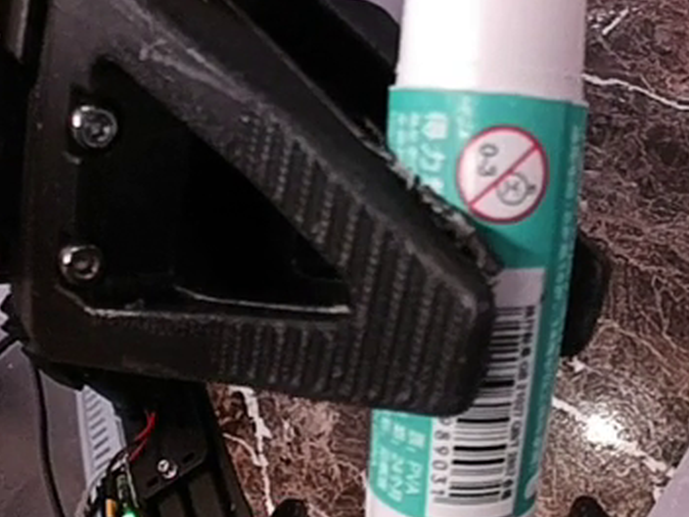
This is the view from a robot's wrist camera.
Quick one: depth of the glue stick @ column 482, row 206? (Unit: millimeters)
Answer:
67 millimeters
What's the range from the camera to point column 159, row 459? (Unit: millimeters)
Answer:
461 millimeters
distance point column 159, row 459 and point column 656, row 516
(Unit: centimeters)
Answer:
33.3 centimeters
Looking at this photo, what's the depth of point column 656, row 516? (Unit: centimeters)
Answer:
28.1 centimeters
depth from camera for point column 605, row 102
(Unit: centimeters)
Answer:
47.6 centimeters
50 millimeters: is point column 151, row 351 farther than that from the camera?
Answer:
Yes
